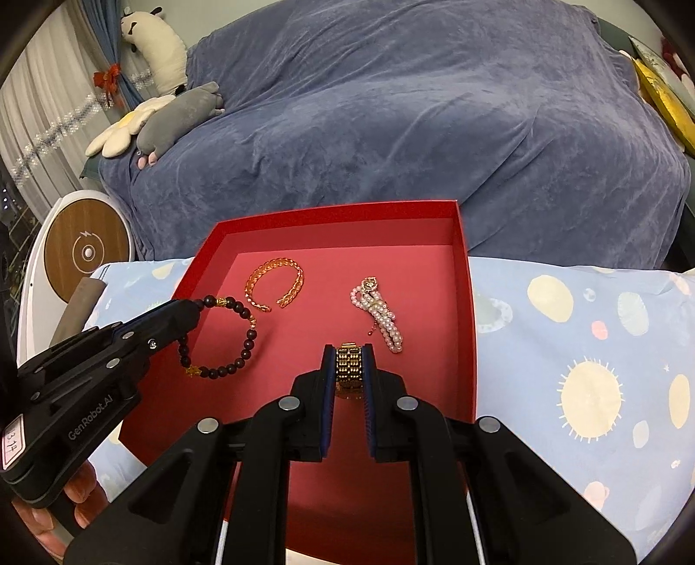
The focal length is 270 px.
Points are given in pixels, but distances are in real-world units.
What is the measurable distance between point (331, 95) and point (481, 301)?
71.4cm

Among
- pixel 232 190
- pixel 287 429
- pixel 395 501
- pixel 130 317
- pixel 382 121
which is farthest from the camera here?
pixel 232 190

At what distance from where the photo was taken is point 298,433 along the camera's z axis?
70 millimetres

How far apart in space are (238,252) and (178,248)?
0.859 m

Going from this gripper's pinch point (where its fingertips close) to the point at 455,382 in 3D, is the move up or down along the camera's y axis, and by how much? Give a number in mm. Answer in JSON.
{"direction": "down", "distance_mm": 29}

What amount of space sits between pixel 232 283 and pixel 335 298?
0.120 metres

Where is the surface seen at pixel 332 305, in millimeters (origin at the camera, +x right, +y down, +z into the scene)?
(-12, 19, 221)

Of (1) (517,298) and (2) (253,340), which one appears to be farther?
(2) (253,340)

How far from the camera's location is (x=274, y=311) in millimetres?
231

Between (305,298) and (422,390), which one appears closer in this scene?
(422,390)

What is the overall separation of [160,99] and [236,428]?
1.496 m

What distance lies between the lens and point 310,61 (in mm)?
717

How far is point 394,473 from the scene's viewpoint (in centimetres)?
13.2

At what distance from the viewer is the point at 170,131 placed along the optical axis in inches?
29.69

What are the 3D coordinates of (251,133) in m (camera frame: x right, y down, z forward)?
(-0.272, -0.419, 0.634)

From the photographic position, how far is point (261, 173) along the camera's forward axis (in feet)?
2.150

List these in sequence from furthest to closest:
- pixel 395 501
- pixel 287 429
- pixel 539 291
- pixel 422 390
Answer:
pixel 539 291 > pixel 422 390 > pixel 395 501 > pixel 287 429

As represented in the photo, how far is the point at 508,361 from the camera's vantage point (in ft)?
0.521

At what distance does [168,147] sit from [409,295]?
1.083m

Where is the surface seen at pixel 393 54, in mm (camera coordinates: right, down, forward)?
(150, -751, 636)

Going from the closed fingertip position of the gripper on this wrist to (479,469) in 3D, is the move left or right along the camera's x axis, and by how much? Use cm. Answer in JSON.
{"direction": "right", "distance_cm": 3.6}

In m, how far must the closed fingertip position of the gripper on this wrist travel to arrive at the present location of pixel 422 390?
0.067

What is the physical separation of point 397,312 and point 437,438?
0.142 m

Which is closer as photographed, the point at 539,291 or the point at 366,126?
the point at 539,291

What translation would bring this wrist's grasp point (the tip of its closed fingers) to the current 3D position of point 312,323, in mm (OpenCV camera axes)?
(-30, -3, 86)

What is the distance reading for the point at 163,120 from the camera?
724 millimetres

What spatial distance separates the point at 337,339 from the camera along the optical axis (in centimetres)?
20.1
